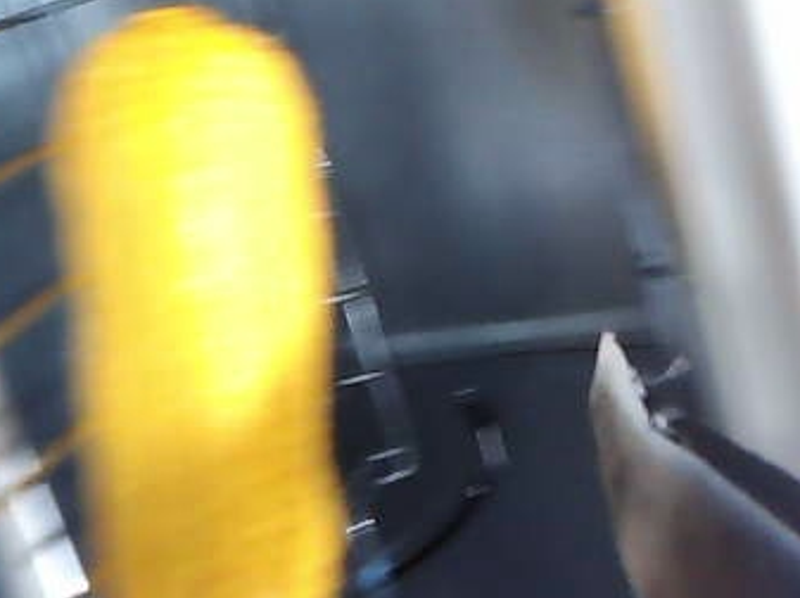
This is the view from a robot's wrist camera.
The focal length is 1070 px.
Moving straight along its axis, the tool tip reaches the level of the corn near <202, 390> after 0.048 meters.
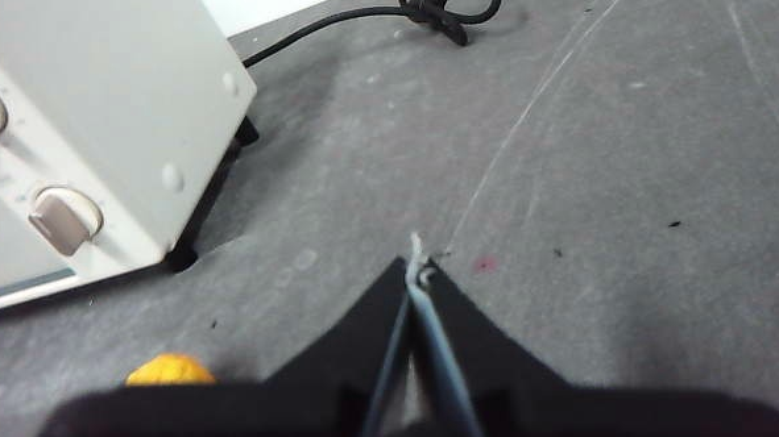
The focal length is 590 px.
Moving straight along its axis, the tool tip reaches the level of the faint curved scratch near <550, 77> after 0.280 meters.
